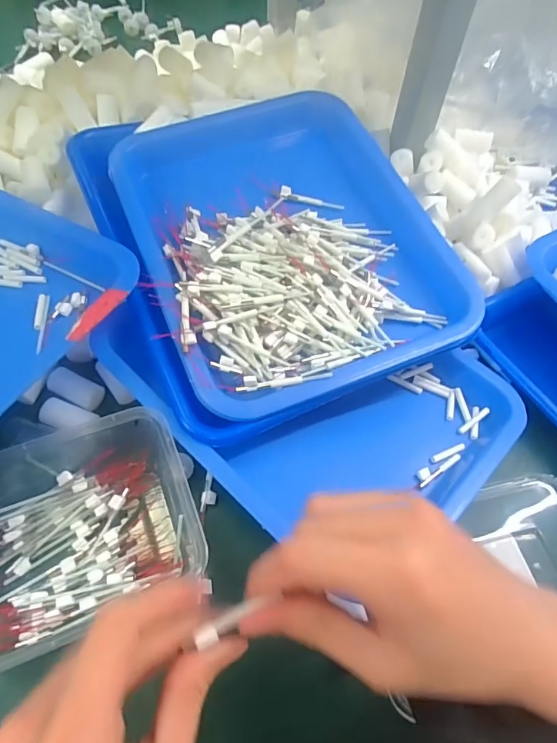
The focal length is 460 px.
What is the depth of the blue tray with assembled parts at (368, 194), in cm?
38.3
